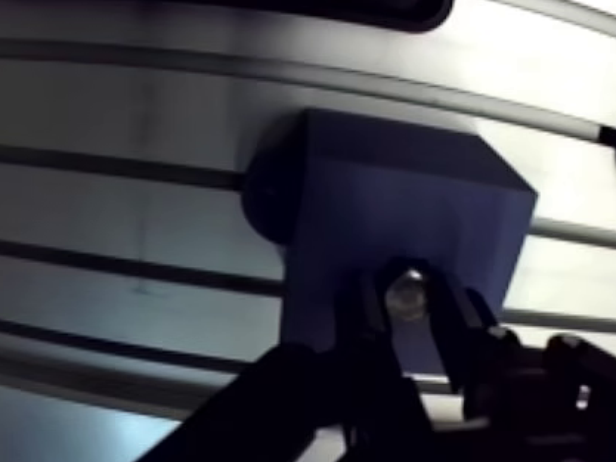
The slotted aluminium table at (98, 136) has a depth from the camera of twenty-three centimetres.
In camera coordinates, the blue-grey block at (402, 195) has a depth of seventeen centimetres.
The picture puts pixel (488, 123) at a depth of twenty-three centimetres.
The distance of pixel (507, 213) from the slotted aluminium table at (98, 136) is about seventeen centimetres.
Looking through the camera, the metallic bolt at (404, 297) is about seventeen centimetres away.
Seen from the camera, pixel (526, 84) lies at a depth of twenty-two centimetres.
